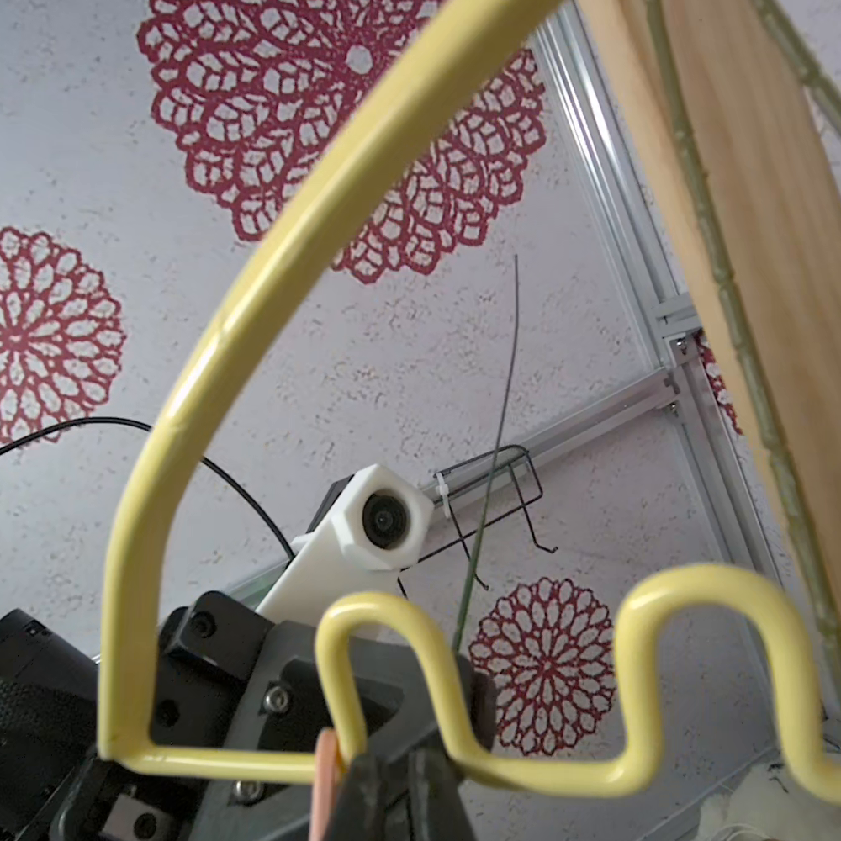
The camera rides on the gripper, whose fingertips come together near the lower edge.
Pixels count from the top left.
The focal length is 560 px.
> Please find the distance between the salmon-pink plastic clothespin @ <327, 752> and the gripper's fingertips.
Approx. 21 mm
